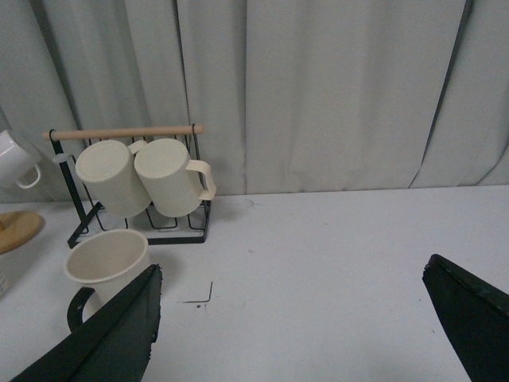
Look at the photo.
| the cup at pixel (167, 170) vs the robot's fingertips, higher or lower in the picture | higher |
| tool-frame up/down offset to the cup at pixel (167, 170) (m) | 0.115 down |
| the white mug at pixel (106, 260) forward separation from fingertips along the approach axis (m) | 0.238 |
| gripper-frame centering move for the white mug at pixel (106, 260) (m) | 0.203 to the left / 0.212 down |
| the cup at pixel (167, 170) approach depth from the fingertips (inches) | 12.1 |
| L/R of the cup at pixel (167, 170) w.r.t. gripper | left |
